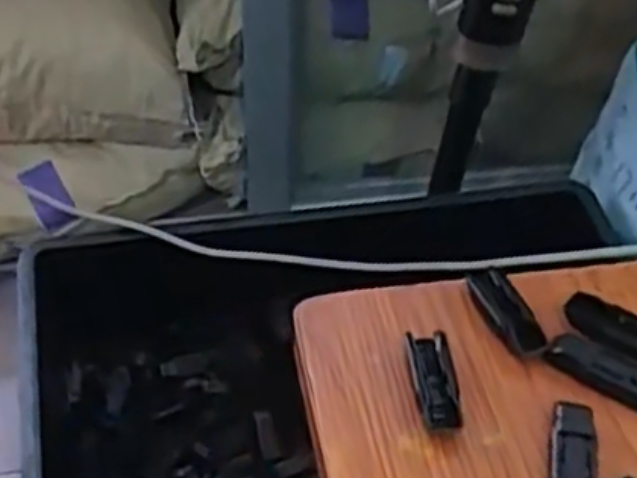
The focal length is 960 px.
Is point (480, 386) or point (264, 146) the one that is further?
point (264, 146)

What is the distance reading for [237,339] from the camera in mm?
1003

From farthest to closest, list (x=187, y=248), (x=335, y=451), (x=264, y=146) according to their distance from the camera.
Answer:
(x=264, y=146)
(x=187, y=248)
(x=335, y=451)

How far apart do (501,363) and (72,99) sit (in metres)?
0.855

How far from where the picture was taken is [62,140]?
127.7 cm

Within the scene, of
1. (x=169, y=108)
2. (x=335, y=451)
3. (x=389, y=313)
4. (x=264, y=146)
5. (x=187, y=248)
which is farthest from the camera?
(x=264, y=146)

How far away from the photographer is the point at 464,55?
949 millimetres

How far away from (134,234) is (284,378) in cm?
20.6

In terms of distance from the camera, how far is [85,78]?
119.4 centimetres

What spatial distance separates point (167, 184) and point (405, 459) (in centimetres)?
91.3

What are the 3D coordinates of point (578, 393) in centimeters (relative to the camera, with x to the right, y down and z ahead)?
(13.6, 8.1, 50.1)

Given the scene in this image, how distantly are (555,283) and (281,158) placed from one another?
0.865 meters

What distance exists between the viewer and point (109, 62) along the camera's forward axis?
1179 mm

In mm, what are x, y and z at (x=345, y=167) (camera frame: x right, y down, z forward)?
(38, -103, 1397)

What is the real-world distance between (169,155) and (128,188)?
0.253 feet

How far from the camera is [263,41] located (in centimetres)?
125.5

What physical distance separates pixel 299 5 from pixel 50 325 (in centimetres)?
50.1

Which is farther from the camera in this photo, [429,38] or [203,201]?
[203,201]

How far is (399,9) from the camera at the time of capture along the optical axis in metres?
1.198

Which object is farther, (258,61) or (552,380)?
(258,61)

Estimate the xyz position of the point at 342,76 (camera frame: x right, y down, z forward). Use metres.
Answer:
(0.031, -0.212, 1.265)

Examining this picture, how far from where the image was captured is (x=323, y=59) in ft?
4.074

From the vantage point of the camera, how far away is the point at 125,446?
36.87 inches
